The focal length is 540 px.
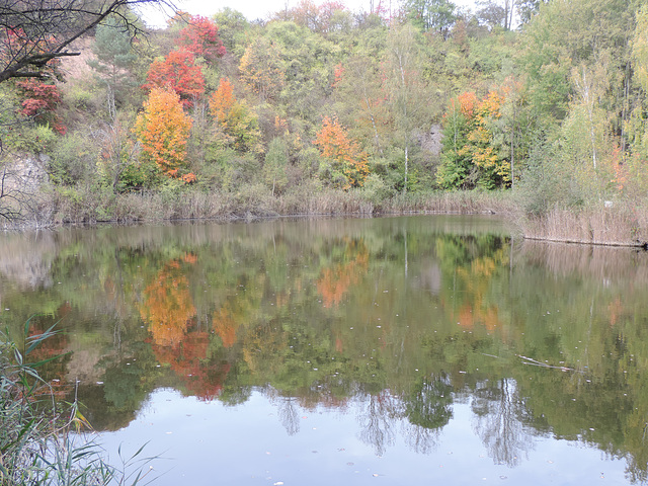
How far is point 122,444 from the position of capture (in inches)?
177

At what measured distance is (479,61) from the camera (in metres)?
43.7

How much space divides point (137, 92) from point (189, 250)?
22136mm

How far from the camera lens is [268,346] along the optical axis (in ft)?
23.0

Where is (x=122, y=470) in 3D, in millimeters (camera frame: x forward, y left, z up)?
(4043, 1521, -1712)

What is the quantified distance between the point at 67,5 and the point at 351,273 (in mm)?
8669

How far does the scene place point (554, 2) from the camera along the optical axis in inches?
1225

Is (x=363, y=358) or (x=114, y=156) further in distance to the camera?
(x=114, y=156)

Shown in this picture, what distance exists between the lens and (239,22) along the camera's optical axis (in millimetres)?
46625

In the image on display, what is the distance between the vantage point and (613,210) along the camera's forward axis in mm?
16453

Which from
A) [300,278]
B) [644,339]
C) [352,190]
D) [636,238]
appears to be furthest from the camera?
[352,190]

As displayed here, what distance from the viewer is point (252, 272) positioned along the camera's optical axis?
41.2ft

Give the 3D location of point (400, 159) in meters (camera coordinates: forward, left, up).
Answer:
(38.06, -5.42, 5.92)

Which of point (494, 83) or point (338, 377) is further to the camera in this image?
point (494, 83)

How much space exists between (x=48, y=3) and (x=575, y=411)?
6119 mm

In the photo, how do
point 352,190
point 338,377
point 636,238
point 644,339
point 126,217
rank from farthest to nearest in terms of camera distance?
point 352,190
point 126,217
point 636,238
point 644,339
point 338,377

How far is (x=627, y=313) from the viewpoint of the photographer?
877 centimetres

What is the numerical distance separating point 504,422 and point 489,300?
5113 mm

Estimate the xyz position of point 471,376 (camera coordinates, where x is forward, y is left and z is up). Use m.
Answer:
(5.96, -1.64, -1.48)

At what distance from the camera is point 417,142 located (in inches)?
1561

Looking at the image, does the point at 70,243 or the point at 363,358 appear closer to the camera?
the point at 363,358

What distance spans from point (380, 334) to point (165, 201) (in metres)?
23.7

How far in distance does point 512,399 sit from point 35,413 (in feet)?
14.1
